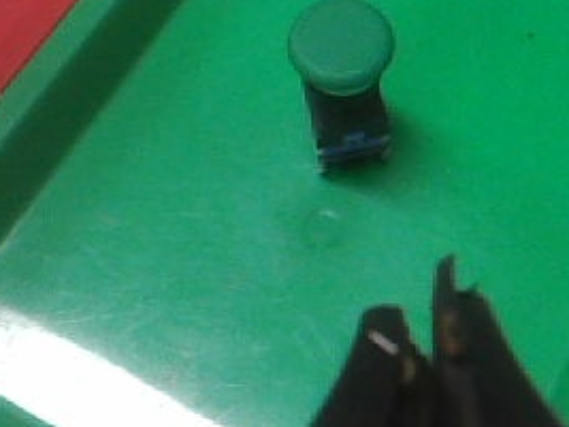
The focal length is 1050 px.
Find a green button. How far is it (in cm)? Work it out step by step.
Position in the image: (342, 41)
Edges: (288, 46), (393, 46)
Size in pixels = 393 - 288 = 105 px
Real size ~ 3.7 cm
Depth = focal length * real size / size in pixels = 1050 * 3.7 / 105 = 37.0 cm
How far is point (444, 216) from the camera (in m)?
0.42
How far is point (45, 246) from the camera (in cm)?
40.3
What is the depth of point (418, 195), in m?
0.42
